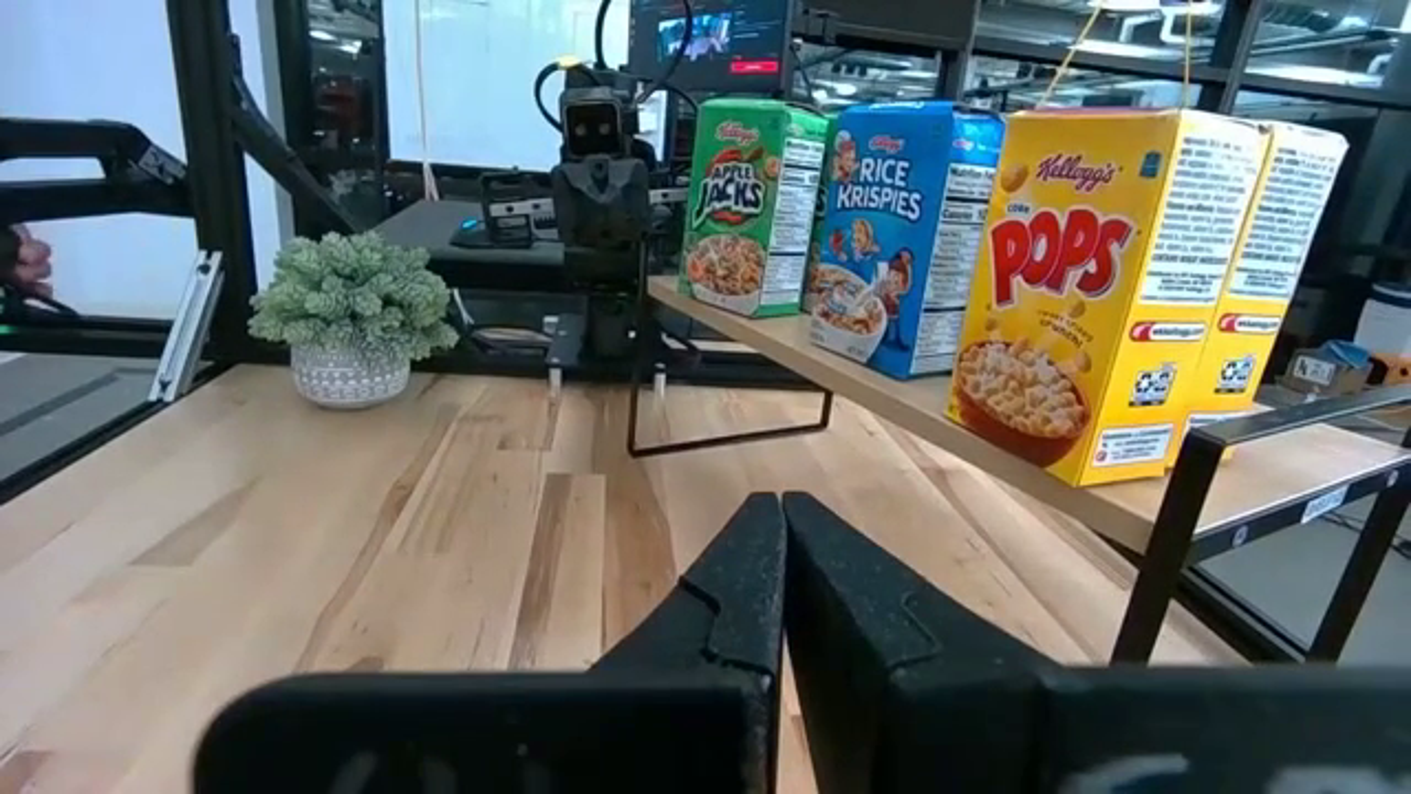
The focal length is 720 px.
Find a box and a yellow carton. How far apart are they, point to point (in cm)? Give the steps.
Box: pixel (757, 164), depth: about 41.6 cm
Yellow carton: pixel (1118, 201), depth: about 22.2 cm
Gap across the image: about 12.7 cm
Depth gap = 41.6 - 22.2 = 19.4 cm
Straight-line distance = sqrt(gap across the image^2 + depth gap^2) = sqrt(12.7^2 + 19.4^2) = 23.2 cm
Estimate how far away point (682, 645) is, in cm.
6.2
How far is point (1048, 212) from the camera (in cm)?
24.8
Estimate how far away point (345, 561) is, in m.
0.413
